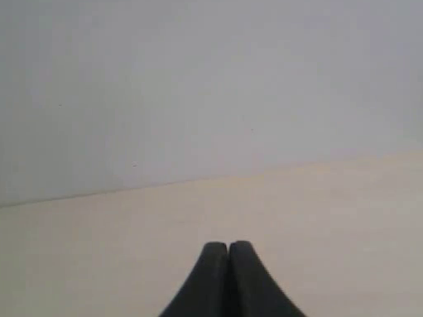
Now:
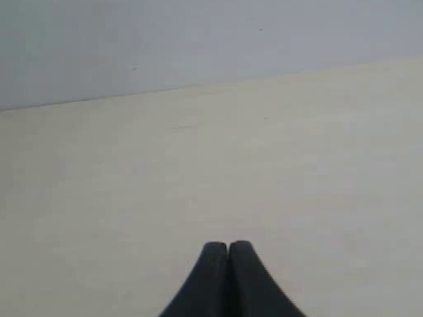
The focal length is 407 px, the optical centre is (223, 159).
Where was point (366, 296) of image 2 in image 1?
out of view
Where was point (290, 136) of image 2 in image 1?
[285, 231]
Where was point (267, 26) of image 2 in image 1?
[261, 126]
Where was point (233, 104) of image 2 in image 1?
[229, 198]
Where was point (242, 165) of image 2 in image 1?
hidden
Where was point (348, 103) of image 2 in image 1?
[340, 197]
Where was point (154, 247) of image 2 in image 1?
out of view
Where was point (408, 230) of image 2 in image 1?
out of view
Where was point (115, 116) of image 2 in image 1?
[116, 210]
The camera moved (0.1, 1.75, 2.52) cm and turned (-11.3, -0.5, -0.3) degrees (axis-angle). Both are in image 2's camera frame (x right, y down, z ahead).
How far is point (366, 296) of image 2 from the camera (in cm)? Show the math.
In image 1: out of view, so can't triangulate
Estimated depth ≈ 31.3 cm
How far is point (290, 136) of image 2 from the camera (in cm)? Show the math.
In image 1: (285, 231)
Lens distortion: small
Without the rotation = (285, 231) rotated by (11.3, 0.5, 0.3) degrees = (288, 150)
Parallax in y = 150 − 136 = 14 px
Pixels from centre = 150 − 159 = -9 px
Depth = (focal length × move down − pixels from centre × move ahead) ÷ parallax = (407 × 1.75 − (-9) × 2.52) ÷ 14 = (712.25 − (-22.68)) ÷ 14 = 734.93 ÷ 14 = 52.5 cm
